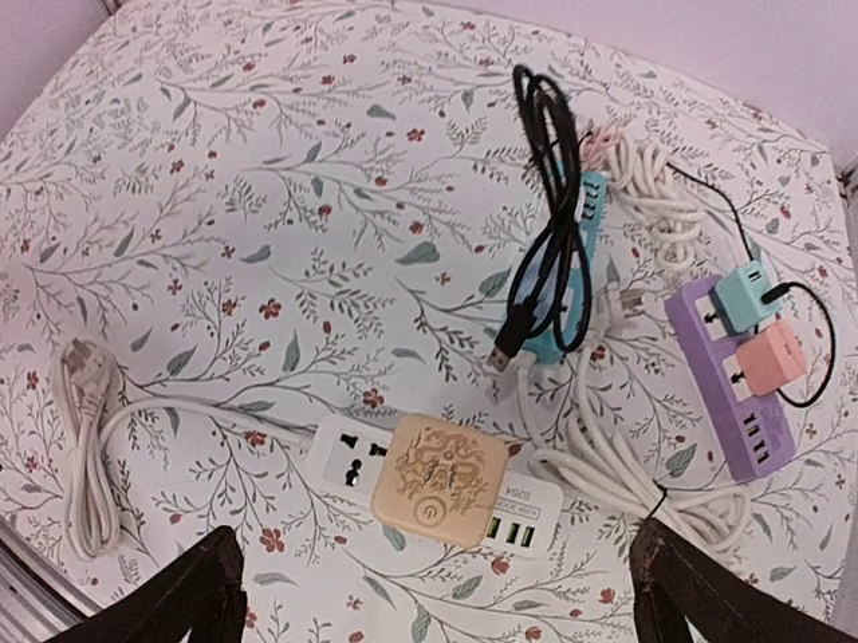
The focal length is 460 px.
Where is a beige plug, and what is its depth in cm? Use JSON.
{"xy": [443, 469], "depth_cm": 20.5}
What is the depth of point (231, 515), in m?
0.278
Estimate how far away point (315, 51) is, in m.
0.441
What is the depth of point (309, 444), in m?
0.297
